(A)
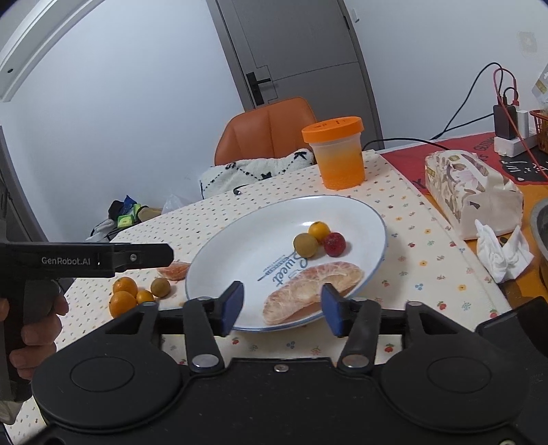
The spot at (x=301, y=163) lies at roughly 0.8 m from the camera.
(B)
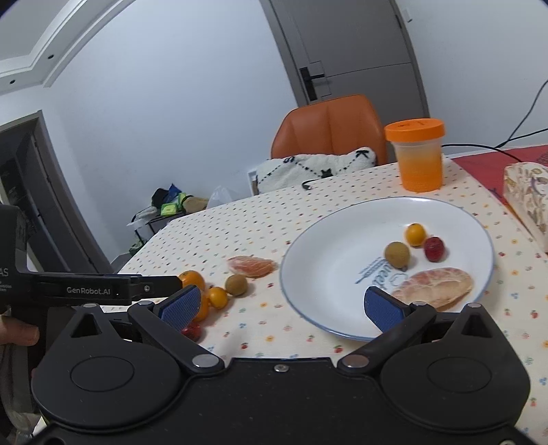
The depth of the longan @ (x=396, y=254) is 0.2 m.
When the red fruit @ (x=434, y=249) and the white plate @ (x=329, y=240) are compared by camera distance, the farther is the white plate.
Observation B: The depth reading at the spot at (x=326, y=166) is 0.9 m.
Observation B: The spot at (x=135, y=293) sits 0.2 m from the camera.
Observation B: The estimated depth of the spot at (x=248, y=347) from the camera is 0.2 m.
